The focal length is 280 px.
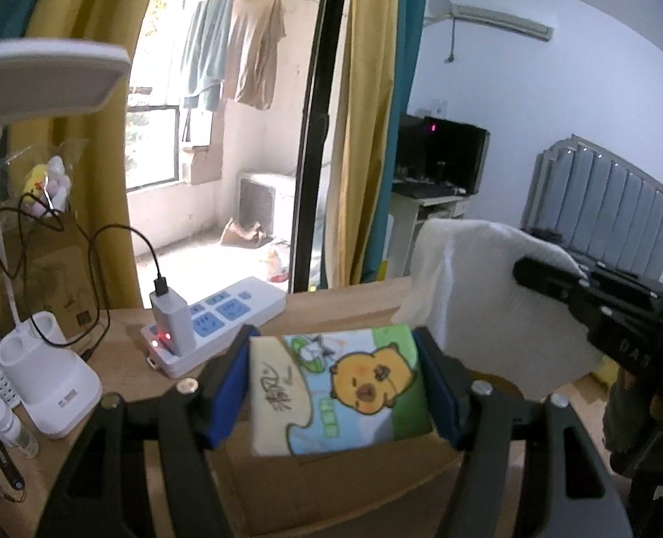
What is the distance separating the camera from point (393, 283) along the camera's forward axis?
483 millimetres

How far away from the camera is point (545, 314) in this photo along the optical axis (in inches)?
5.76

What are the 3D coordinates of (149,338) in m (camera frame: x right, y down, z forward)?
(-0.200, 0.078, 0.257)

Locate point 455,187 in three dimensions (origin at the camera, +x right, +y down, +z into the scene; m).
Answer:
(0.764, -0.500, 1.575)

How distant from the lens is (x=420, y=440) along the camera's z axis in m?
0.22

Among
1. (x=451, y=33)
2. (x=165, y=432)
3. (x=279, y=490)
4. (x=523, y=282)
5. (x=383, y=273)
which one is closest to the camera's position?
(x=165, y=432)

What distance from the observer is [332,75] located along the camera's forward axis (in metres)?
0.94

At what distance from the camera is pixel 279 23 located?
43.19 inches

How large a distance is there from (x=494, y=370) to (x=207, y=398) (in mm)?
196

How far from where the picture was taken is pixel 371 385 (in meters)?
0.09

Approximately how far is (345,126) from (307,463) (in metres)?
0.91

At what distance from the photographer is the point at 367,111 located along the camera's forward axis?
796 mm

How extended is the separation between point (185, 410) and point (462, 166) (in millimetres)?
1869

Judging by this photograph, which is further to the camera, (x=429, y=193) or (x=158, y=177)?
(x=158, y=177)

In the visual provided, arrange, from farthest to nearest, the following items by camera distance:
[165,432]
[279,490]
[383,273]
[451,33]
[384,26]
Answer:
1. [451,33]
2. [383,273]
3. [384,26]
4. [279,490]
5. [165,432]

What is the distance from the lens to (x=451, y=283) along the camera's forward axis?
17.2cm

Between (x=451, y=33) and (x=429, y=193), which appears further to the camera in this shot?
(x=451, y=33)

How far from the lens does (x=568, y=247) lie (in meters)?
1.53

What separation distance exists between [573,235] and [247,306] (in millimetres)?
2219

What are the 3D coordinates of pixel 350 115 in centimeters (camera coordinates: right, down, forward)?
(5.7, -47.4, 77.8)

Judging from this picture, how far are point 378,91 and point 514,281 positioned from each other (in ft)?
2.81

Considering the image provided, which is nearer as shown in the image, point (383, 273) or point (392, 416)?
point (392, 416)

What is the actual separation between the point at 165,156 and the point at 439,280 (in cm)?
230.2
